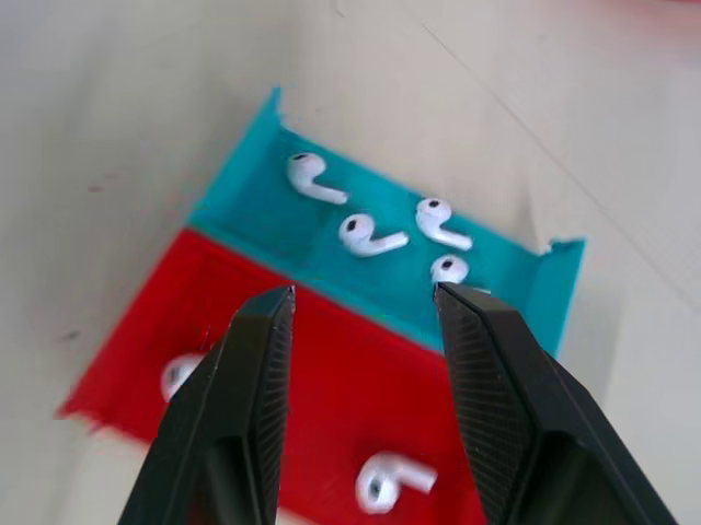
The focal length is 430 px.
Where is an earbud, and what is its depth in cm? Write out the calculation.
Pixel: (434, 212)
Edges: (423, 201), (454, 247)
Size in pixels = sqrt((454 - 423)^2 + (247 - 201)^2) = 55 px
Actual size: about 2.8 cm
Distance = focal length * actual size / size in pixels = 430 * 2.8 / 55 = 21.9 cm
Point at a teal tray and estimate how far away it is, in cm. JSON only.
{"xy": [290, 219], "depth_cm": 20.6}
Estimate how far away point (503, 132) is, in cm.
25.7
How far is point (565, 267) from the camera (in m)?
0.212
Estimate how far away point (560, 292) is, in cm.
20.5
